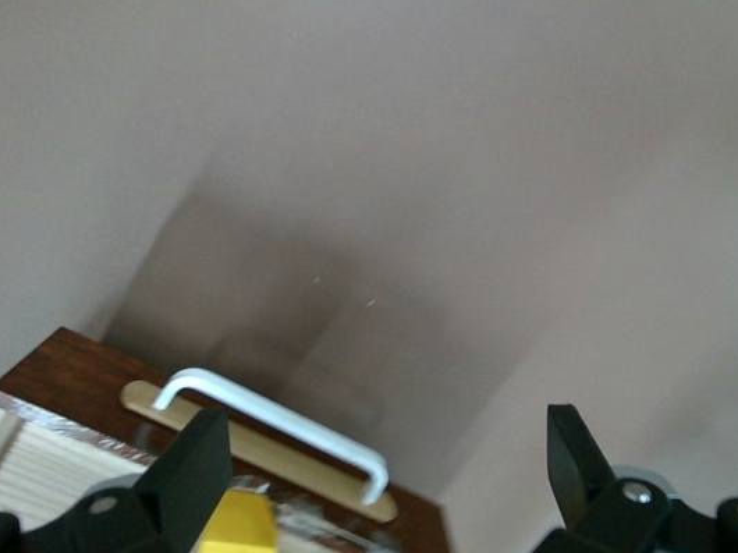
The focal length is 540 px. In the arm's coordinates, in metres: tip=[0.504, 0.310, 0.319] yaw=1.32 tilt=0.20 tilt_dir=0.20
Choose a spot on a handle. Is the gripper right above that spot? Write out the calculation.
Handle: pixel (277, 414)
Spot straight below the gripper: (375, 182)
Offset right in the image ≈ -0.072 m
Offset up in the image ≈ -0.122 m
Image right, in the arm's axes = (cos(yaw), sin(yaw)) = (cos(1.32), sin(1.32)) = (0.248, 0.969)
Image up, in the arm's axes = (-sin(yaw), cos(yaw)) = (-0.969, 0.248)
Move = offset right · image right + offset up · image up = -0.072 · (0.248, 0.969) + (-0.122) · (-0.969, 0.248) = (0.100, -0.100) m
New position = tip + move = (0.504, 0.310) + (0.100, -0.100) = (0.604, 0.210) m
Length of the move = √(0.100² + (-0.100)²) = 0.141 m
Lined up (within 0.02 m)? 0.141 ≥ 0.02, so no
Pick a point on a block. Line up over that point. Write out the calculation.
Block: pixel (237, 525)
Spot straight below the gripper: (375, 182)
Offset right in the image ≈ -0.106 m
Offset up in the image ≈ -0.203 m
Image right, in the arm's axes = (cos(yaw), sin(yaw)) = (cos(1.32), sin(1.32)) = (0.248, 0.969)
Image up, in the arm's axes = (-sin(yaw), cos(yaw)) = (-0.969, 0.248)
Move = offset right · image right + offset up · image up = -0.106 · (0.248, 0.969) + (-0.203) · (-0.969, 0.248) = (0.170, -0.153) m
New position = tip + move = (0.504, 0.310) + (0.170, -0.153) = (0.674, 0.157) m
Length of the move = √(0.170² + (-0.153)²) = 0.229 m
Lined up already (within 0.02 m)? 0.229 ≥ 0.02, so no
